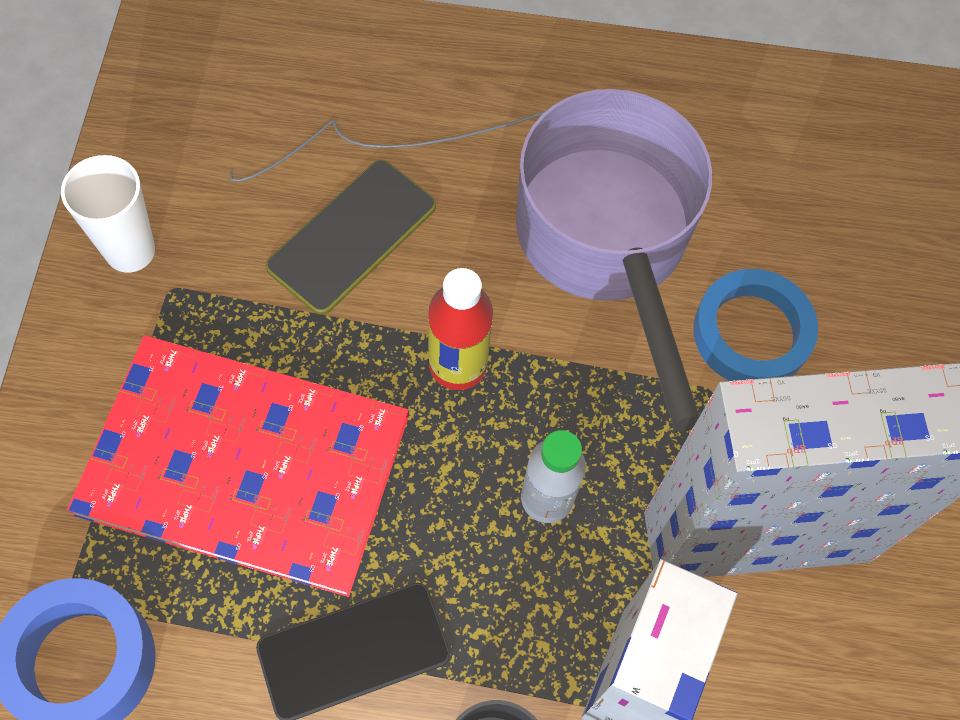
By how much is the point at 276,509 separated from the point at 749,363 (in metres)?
0.431

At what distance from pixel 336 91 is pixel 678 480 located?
54.9 centimetres

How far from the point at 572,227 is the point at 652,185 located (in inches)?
3.64

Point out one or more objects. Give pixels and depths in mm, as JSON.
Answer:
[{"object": "box", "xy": [662, 648], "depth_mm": 807}]

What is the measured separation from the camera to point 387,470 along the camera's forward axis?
1.018 meters

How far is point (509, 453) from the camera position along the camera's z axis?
104.7 cm

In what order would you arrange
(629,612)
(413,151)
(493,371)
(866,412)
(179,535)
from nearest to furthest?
(866,412) → (629,612) → (179,535) → (493,371) → (413,151)

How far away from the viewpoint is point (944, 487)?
820 mm

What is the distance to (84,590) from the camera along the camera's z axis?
938 mm

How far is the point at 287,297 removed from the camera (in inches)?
43.37

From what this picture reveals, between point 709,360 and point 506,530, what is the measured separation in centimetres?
24.2

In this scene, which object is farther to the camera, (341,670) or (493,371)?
(493,371)

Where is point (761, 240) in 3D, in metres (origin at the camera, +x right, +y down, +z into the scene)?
(0.268, -0.114, 1.145)

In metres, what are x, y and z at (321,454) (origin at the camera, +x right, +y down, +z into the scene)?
(-0.135, 0.080, 1.022)

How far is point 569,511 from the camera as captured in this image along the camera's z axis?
1024mm

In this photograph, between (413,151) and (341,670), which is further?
(413,151)

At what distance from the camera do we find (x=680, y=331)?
3.619 feet

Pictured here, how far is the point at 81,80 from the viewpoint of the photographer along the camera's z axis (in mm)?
2032
